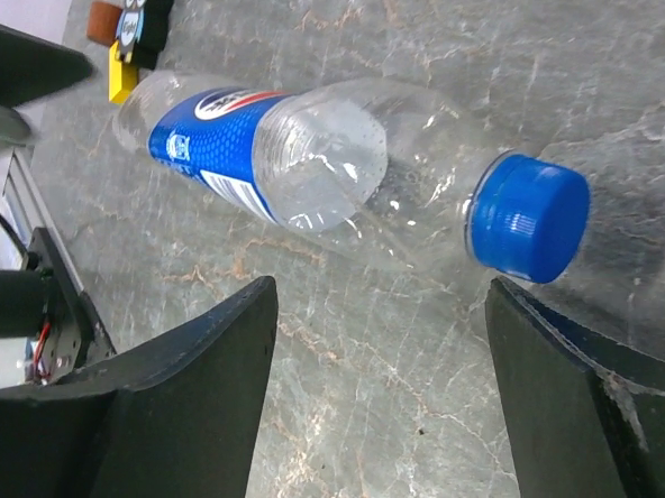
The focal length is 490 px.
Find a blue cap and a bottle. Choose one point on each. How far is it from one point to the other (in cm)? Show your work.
Blue cap: at (533, 201), depth ~ 10.9 cm
Bottle: at (357, 160), depth ~ 13.0 cm
Gap across the image ~ 4.2 cm
Depth gap = 13.0 - 10.9 = 2.1 cm
Straight-line distance = sqrt(gap across the image**2 + depth gap**2) = sqrt(4.2**2 + 2.1**2) = 4.7 cm
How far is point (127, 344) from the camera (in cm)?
35.3
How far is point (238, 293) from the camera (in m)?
0.128
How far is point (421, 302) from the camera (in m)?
0.184
